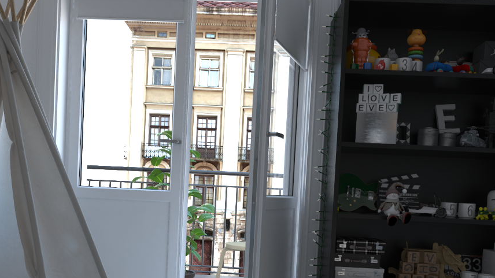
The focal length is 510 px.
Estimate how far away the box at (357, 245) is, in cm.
235.5
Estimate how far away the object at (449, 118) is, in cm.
243.4
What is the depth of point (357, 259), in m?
2.33
